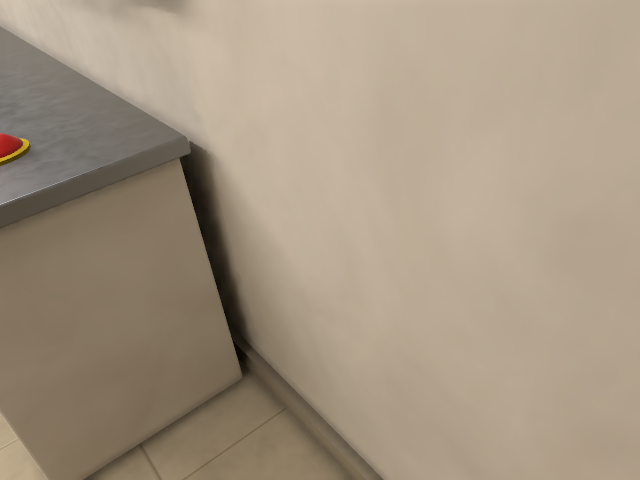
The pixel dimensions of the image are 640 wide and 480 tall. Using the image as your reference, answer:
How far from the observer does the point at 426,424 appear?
42.49 inches

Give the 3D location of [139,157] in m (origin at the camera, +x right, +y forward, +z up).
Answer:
(-0.420, 1.254, 0.192)

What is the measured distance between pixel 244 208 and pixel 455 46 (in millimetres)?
824

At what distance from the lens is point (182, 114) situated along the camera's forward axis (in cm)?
141.6

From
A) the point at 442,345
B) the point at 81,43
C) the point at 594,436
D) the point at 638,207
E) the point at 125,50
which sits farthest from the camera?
the point at 81,43

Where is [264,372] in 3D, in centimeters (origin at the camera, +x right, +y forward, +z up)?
(-18.0, 174.2, -42.9)

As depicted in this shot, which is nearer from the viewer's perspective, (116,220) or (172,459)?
(116,220)

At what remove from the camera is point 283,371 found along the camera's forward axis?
1.685 metres

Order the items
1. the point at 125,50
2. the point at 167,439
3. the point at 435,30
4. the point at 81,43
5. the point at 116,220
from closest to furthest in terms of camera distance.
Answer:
the point at 435,30 → the point at 116,220 → the point at 125,50 → the point at 167,439 → the point at 81,43

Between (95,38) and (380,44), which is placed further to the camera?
(95,38)

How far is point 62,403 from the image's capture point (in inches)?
56.50

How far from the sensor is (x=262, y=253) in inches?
54.74

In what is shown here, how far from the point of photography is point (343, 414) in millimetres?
1428

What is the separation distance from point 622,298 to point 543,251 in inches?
3.91

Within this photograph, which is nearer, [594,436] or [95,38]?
[594,436]

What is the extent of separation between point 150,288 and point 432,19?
1092 millimetres

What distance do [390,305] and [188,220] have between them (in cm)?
69.0

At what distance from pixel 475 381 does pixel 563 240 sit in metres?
0.349

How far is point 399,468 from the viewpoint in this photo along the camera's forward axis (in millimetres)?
1285

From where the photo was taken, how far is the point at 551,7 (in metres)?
0.512

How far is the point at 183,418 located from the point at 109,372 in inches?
13.69

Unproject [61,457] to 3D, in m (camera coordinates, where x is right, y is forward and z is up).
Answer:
(-0.721, 1.502, -0.607)

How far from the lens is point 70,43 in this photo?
203.3cm
